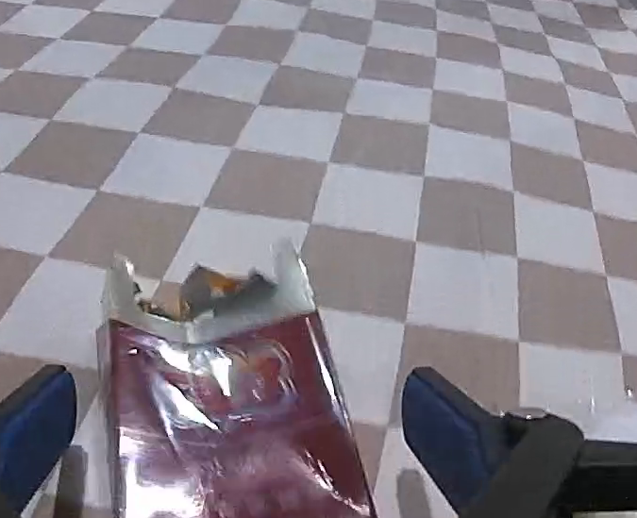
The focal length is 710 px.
Not the pixel distance, the real one: how far is the checked tablecloth near (51, 91) from the spot at (332, 208) in centimeters? Roughly is fine. -> 14cm
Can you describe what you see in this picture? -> A shiny dark red packet with a torn top sits between two blue-padded gripper fingers, over a beige and white checked surface.
Is the spot at (602, 349) set back farther from the camera than the checked tablecloth near (51, 91)? (yes/no) -> no
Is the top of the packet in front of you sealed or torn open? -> It is torn open.
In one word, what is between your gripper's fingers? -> Packet
